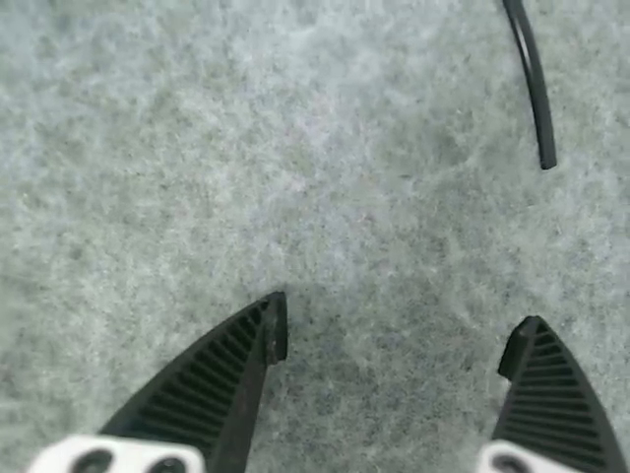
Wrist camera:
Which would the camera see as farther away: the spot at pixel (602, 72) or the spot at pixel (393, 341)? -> the spot at pixel (602, 72)
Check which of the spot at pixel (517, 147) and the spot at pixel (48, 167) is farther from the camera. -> the spot at pixel (517, 147)
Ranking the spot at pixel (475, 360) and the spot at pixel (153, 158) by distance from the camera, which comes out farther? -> the spot at pixel (475, 360)
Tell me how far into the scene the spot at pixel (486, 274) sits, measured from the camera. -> ~154mm
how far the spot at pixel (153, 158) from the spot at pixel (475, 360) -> ~122mm
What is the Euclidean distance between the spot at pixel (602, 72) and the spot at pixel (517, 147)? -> ~50mm
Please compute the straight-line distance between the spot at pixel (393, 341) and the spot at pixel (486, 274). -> ~41mm
